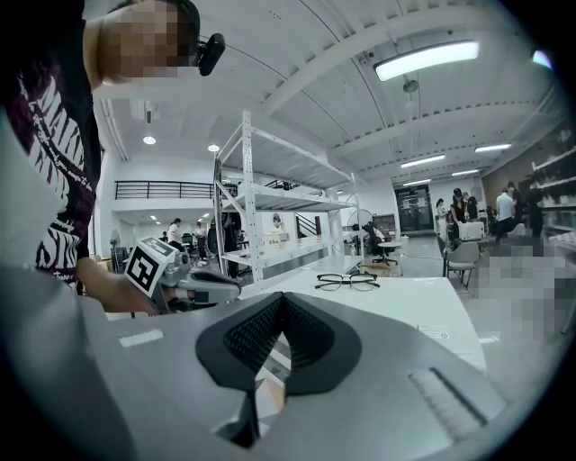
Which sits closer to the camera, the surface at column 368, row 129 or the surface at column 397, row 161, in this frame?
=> The surface at column 368, row 129
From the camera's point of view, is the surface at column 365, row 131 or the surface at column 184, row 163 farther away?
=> The surface at column 184, row 163
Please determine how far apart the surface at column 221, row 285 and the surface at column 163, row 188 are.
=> 7.12 m
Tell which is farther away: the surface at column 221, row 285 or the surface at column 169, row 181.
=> The surface at column 169, row 181
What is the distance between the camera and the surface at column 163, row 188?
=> 4.62 m
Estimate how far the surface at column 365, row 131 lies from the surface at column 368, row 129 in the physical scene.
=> 0.07 m
